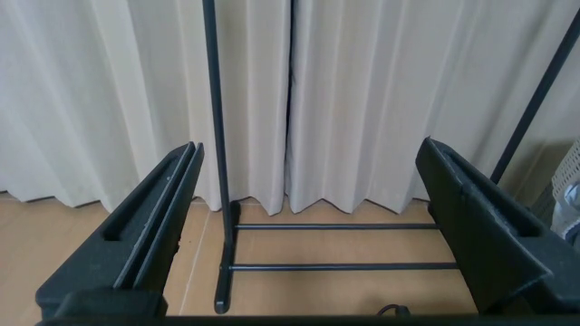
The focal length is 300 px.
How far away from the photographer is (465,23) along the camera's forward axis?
738 mm

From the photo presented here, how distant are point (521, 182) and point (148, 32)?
1247 millimetres

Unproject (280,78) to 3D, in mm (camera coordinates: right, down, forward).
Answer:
(-20, -226, 797)

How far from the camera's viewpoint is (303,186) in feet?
3.369

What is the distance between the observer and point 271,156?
0.949m

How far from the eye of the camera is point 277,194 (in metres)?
1.025

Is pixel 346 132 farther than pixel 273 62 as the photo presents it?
Yes

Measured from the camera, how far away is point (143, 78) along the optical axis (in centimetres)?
77.0

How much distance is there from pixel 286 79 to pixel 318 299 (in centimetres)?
62.7

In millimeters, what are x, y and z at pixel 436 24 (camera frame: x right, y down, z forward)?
(377, -349, 749)

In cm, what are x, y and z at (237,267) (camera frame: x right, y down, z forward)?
(-15.2, 32.0, 89.1)

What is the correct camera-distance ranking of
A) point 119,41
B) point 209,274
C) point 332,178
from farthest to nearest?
point 332,178
point 209,274
point 119,41

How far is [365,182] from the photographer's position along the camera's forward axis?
41.59 inches

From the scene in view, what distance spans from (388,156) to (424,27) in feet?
1.318

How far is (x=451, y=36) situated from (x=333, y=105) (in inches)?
13.64

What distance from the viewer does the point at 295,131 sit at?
2.943 feet

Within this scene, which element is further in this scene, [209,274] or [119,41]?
[209,274]

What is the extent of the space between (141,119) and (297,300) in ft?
2.279

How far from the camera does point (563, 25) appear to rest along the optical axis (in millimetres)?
748

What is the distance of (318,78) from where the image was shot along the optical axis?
2.703 feet

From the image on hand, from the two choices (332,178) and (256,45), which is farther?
(332,178)

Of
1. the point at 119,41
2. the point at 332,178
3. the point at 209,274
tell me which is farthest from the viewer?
the point at 332,178

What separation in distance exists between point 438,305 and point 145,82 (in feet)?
3.345
